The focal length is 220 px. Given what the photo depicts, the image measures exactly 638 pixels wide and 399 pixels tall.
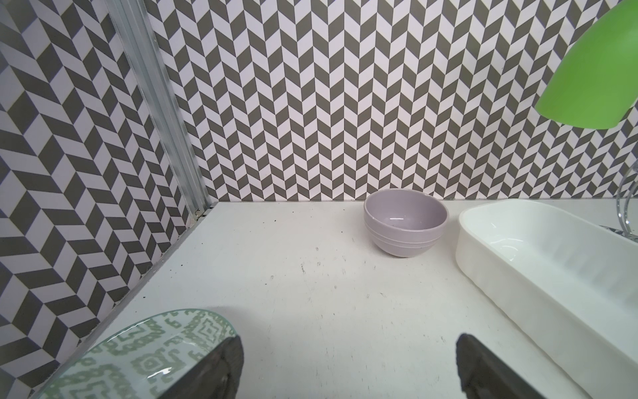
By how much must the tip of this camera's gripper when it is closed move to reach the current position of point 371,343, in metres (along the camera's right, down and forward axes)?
(0.032, 0.073, 0.134)

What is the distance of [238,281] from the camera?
0.299 m

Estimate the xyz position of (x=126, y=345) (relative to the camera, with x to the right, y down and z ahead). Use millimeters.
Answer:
(-173, 99, 181)

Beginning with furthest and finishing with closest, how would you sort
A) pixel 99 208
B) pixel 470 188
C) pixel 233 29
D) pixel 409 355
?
1. pixel 470 188
2. pixel 233 29
3. pixel 99 208
4. pixel 409 355

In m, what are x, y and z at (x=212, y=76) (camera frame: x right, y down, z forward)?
(-0.217, -0.223, 0.384)

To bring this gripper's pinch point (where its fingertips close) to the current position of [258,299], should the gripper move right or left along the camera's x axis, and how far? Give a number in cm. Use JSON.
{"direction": "left", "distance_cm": 9.9}

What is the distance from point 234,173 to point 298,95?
0.200m

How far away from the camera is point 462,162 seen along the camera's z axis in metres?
0.475

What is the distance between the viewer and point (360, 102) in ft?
1.358

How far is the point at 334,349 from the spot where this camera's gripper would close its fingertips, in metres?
0.150

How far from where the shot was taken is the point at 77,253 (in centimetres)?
26.0

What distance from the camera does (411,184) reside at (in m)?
0.495

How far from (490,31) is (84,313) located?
27.08 inches

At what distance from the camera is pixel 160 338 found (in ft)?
0.628

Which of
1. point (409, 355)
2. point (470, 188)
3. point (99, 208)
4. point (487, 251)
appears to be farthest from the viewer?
point (470, 188)

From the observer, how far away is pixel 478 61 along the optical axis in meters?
0.392

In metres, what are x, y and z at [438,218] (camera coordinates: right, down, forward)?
(0.148, 0.005, 0.332)

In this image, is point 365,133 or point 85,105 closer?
point 85,105

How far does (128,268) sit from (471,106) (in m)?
0.624

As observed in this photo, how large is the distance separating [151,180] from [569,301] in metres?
0.618

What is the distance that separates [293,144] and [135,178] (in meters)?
0.258

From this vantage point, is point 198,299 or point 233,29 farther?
point 233,29

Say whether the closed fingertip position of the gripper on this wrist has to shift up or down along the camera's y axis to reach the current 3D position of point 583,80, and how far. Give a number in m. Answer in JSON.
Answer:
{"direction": "up", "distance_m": 0.194}

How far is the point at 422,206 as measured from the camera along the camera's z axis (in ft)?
1.207

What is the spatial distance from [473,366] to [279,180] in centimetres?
44.9

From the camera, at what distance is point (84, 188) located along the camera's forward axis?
26.9cm

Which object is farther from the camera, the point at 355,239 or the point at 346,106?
the point at 346,106
